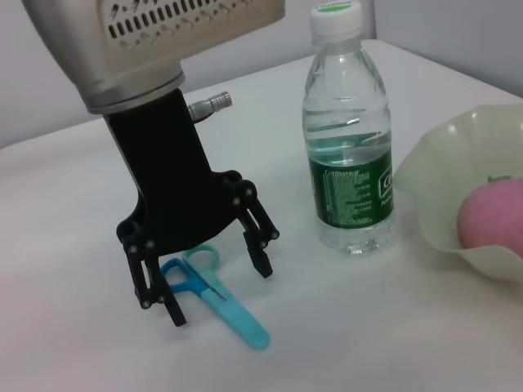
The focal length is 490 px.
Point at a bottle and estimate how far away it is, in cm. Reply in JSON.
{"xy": [350, 156], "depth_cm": 32.8}
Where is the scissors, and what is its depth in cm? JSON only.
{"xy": [221, 305], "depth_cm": 34.9}
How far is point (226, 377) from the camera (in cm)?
30.6
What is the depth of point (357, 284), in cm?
35.2
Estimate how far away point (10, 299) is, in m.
0.409
